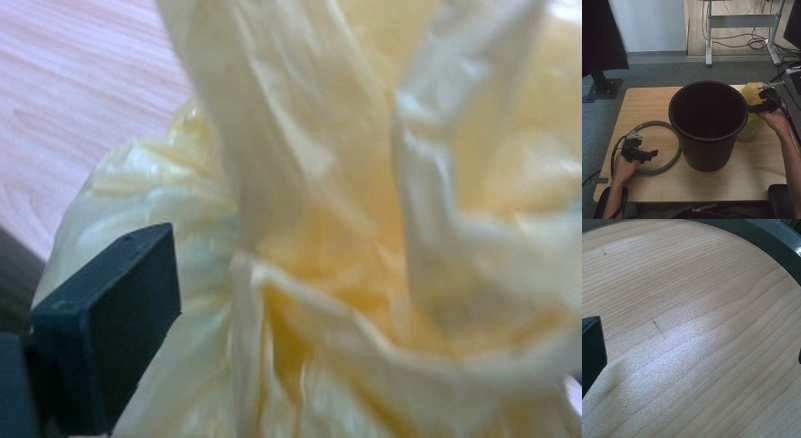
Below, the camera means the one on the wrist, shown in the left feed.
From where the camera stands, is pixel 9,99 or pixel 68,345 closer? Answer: pixel 68,345
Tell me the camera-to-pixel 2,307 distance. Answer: ~16.8 centimeters
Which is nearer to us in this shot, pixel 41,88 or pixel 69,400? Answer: pixel 69,400
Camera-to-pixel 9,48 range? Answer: ~35.4 centimeters
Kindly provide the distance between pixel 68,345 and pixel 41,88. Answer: ~34.0 centimeters
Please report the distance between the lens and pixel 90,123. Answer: ~31.1 centimeters
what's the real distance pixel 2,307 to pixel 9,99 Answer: ~23.0 centimeters
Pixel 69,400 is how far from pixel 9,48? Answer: ~39.8 centimeters
